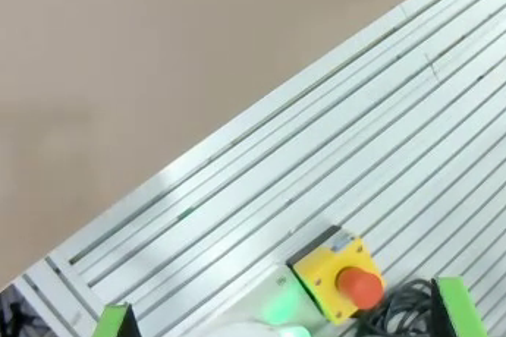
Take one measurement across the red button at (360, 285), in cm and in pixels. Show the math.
Real size ≈ 4.9 cm
Endpoints: (343, 270), (378, 301)
Size in pixels = √((378 − 343)² + (301 − 270)²) = 47 px
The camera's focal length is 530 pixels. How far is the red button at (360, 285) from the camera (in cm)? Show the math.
Distance from the camera = focal length × real size ÷ size in pixels = 530 × 4.9 ÷ 47 = 55.3 cm
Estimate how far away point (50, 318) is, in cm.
49.9
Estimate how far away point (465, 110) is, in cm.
66.8
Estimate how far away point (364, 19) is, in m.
0.44
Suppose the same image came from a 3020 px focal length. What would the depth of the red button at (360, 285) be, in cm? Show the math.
Distance from the camera = focal length × real size ÷ size in pixels = 3020 × 4.9 ÷ 47 = 314.9 cm
